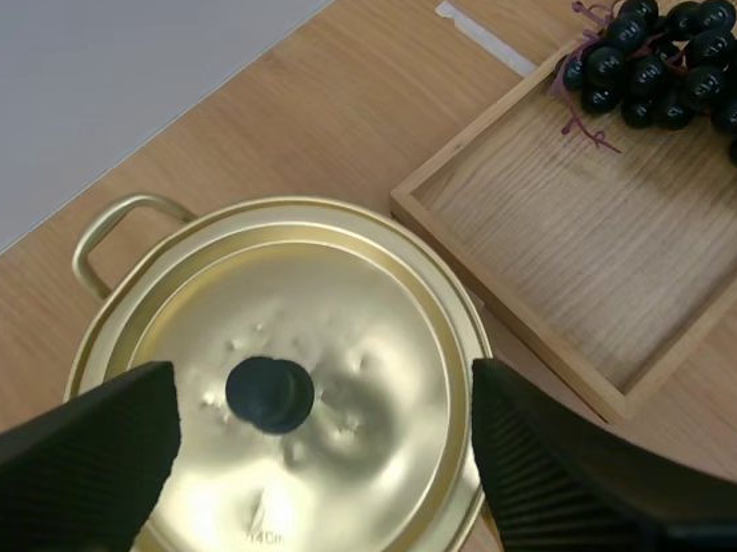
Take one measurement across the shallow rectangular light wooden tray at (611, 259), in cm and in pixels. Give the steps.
Physical size ≈ 15.7 cm
Edges: (488, 110), (713, 324)
Size in the image = √((713 - 488)² + (324 - 110)²) = 311 px
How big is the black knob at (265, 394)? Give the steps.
Physical size ≈ 3.3 cm
Edges: (225, 388), (312, 402)
Size in the image = √((312 - 225)² + (402 - 388)²) = 88 px
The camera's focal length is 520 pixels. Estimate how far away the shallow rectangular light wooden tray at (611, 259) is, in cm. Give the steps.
Depth = focal length · physical size / size in the image = 520 · 15.7 / 311 = 26.3 cm
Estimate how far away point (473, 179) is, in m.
0.296
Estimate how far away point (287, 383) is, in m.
0.177
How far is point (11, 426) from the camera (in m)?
0.279
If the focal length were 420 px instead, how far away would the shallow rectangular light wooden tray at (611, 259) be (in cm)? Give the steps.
Depth = focal length · physical size / size in the image = 420 · 15.7 / 311 = 21.2 cm
